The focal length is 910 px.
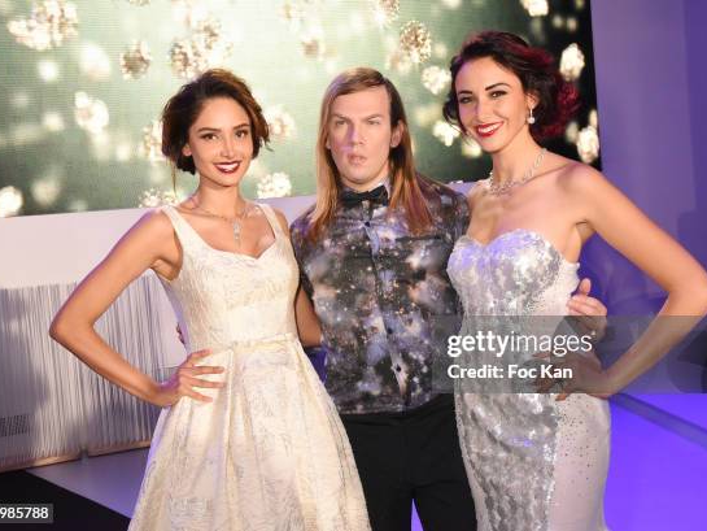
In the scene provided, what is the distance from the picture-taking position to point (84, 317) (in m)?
2.35

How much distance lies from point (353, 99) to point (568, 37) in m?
4.47

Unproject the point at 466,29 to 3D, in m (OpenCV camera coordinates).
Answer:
(0.77, -1.62, 6.24)

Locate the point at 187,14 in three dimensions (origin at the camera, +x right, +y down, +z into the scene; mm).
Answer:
(-1019, -1537, 5610)

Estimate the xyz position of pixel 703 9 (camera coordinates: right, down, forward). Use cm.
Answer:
(239, -175, 622)

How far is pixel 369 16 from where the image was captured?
19.7 ft

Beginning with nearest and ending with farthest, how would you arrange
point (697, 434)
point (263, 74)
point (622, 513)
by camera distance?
point (622, 513) → point (697, 434) → point (263, 74)

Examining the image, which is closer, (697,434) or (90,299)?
(90,299)

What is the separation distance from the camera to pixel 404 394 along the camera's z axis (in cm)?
233

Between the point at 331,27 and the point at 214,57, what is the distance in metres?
0.80

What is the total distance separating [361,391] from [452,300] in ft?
1.11

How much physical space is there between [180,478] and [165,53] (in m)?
3.90

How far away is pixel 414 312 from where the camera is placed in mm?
2364

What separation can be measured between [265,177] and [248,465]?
149 inches

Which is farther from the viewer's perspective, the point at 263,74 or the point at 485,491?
the point at 263,74

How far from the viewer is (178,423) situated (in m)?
2.28

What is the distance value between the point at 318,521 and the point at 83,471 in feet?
10.1

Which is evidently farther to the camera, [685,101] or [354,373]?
[685,101]

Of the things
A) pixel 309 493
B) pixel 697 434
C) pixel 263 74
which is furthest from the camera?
pixel 263 74

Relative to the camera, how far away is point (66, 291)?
16.6 ft

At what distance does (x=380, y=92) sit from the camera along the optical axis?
2466 mm

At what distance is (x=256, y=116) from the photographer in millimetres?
2500

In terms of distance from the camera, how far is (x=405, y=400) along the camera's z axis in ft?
7.66
